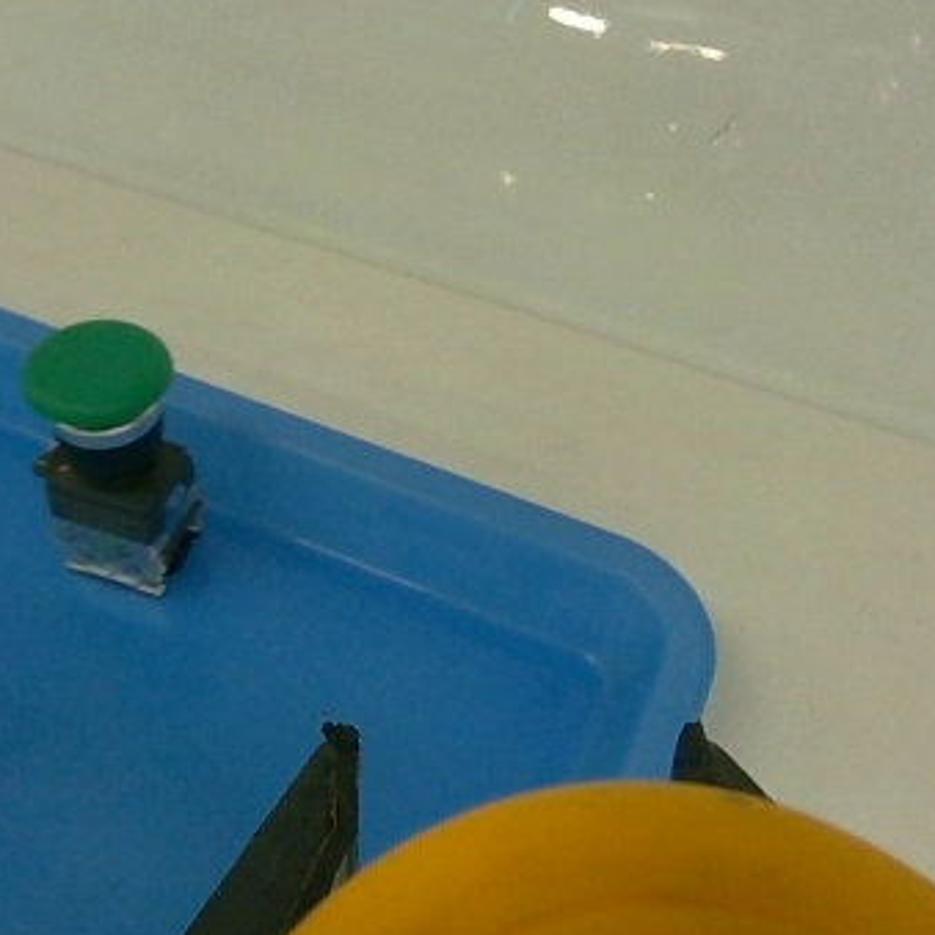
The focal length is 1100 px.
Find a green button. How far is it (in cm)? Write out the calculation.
Location: (95, 376)
Edge pixels: (29, 398), (165, 352)
Apparent size = sqrt((165 - 29)^2 + (398 - 352)^2) = 144 px
Actual size: about 3.5 cm
Depth = focal length * actual size / apparent size = 1100 * 3.5 / 144 = 26.7 cm
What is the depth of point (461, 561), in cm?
32.2
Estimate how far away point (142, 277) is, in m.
0.433
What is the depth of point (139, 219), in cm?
46.0
